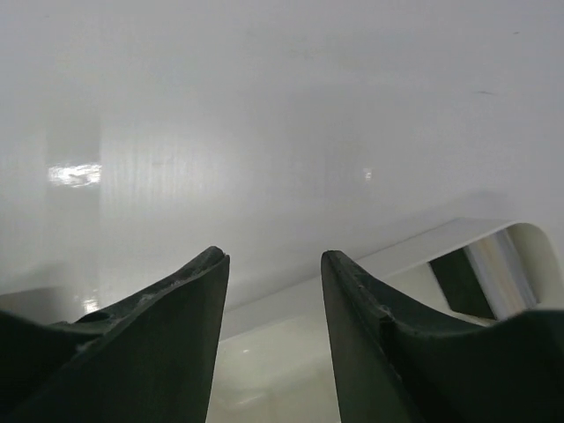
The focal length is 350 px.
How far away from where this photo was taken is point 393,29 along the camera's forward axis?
1.199 feet

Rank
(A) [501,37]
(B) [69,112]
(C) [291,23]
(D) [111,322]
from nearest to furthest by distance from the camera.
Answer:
(D) [111,322], (B) [69,112], (C) [291,23], (A) [501,37]

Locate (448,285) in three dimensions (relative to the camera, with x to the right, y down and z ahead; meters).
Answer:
(0.168, 0.075, 0.365)

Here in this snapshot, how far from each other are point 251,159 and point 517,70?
0.32 m

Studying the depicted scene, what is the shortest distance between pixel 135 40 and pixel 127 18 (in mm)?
23

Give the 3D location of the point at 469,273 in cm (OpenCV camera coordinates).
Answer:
(17.3, 5.7, 33.1)

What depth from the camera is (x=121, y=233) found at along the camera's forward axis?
0.33 metres

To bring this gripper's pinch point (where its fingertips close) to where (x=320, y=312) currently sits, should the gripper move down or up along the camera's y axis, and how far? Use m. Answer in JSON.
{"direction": "down", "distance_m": 0.085}

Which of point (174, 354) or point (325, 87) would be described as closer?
point (174, 354)

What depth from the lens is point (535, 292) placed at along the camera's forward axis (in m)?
0.32

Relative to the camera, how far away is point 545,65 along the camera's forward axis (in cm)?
39.4

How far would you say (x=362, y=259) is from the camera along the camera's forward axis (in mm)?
361

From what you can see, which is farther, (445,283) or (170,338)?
(445,283)

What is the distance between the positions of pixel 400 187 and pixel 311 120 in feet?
0.39

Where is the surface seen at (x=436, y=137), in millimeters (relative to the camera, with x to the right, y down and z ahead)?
(161, -85, 376)

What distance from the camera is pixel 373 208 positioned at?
1.203 feet

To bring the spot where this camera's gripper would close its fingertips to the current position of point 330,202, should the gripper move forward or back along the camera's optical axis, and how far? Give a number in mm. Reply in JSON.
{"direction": "forward", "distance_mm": 211}

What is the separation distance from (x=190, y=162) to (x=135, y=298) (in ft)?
0.89

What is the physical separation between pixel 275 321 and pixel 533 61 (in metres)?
0.41

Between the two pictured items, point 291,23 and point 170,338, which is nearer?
point 170,338

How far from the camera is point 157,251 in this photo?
1.103 ft

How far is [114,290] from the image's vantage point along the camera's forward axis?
0.33 metres

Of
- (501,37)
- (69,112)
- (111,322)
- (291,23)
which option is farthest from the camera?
(501,37)

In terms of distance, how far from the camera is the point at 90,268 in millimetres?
328

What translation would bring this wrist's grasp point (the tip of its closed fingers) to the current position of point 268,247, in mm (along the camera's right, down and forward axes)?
(-20, 15, 203)

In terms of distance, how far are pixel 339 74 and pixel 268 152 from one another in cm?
11.3

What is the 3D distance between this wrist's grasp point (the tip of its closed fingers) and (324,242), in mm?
215
